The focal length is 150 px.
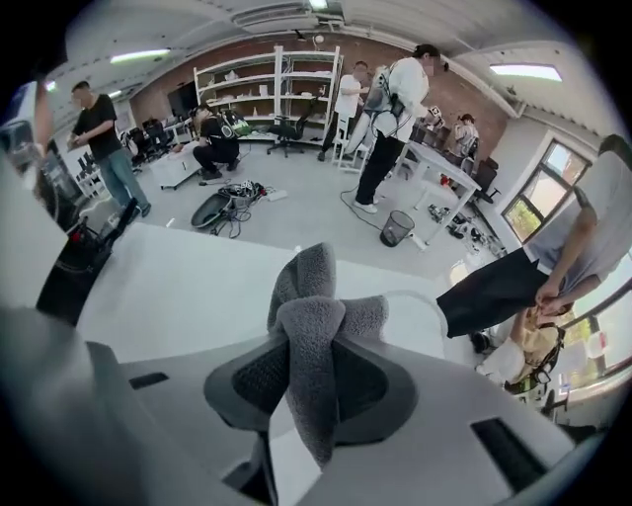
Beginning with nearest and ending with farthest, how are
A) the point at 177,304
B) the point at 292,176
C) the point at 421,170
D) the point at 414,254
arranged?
the point at 177,304 → the point at 421,170 → the point at 414,254 → the point at 292,176

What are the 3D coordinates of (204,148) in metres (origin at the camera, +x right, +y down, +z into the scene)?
(-1.344, -1.366, 1.358)

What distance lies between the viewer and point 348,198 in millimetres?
1702

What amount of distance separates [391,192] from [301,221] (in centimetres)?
152.0

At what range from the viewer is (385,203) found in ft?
5.769

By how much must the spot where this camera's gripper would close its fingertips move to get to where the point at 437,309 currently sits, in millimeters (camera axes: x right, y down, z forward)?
(190, 22, 69)

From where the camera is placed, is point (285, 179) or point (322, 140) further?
point (322, 140)

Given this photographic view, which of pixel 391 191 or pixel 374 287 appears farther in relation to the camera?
pixel 391 191

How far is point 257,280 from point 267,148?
3220 mm

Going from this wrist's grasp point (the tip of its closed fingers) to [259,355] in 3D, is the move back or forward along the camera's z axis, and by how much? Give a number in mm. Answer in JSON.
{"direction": "back", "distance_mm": 40}

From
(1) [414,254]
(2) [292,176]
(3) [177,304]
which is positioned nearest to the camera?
(3) [177,304]

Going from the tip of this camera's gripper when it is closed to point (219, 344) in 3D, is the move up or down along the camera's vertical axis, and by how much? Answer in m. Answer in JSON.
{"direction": "down", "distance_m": 0.039}

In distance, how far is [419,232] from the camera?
152.7 centimetres

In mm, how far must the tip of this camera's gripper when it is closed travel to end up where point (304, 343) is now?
36

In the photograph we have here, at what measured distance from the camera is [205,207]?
47.03 inches

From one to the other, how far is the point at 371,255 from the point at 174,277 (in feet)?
4.316

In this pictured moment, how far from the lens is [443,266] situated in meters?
1.302

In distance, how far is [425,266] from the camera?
1.274 metres

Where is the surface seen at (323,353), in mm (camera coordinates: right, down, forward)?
(5, 51, 72)

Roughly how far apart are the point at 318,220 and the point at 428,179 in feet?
3.631

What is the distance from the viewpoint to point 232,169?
1.818m

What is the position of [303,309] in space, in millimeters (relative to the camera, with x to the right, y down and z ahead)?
(-5, 28, 78)

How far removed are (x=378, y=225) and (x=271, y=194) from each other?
48.02 inches

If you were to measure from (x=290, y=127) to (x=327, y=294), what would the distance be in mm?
3102

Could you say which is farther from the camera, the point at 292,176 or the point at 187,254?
the point at 292,176

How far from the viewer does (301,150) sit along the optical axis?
7.998 feet

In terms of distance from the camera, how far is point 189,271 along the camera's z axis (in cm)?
17.1
